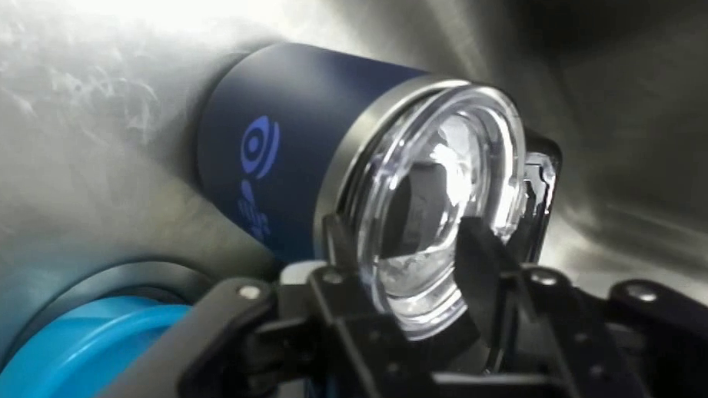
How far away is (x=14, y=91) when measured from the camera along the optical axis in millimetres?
183

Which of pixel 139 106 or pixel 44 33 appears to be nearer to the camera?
pixel 44 33

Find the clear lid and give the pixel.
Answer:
(433,186)

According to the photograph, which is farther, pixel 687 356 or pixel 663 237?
pixel 663 237

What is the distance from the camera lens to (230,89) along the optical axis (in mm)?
214

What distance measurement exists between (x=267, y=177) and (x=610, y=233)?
34.1cm

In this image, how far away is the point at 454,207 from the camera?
0.193 m

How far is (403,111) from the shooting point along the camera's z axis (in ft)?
0.527

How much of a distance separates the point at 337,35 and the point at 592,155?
8.72 inches

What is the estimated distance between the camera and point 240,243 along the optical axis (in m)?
0.270

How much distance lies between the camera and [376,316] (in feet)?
0.344

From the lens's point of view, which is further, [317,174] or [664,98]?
[664,98]

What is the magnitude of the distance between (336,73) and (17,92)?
109 millimetres

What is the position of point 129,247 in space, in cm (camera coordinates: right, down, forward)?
(-9.4, 2.1, 23.1)

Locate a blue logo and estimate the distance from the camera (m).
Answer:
(259, 148), 0.188 m

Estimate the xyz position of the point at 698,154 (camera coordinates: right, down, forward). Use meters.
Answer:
(0.191, -0.025, 0.330)

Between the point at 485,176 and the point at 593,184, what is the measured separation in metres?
0.261

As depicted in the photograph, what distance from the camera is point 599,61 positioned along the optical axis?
1.040 feet

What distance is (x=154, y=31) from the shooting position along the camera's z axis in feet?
0.684
